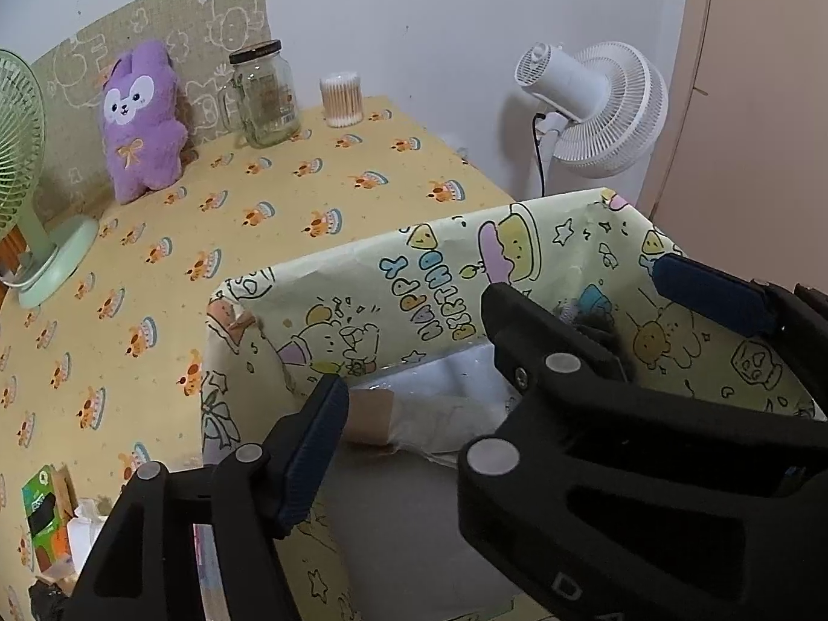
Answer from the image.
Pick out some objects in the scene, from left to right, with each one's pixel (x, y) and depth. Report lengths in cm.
glass jar: [261, 81], 37.7 cm
cotton swab container: [342, 97], 44.4 cm
clear plastic bag: [439, 404], 17.2 cm
white fan: [609, 102], 56.0 cm

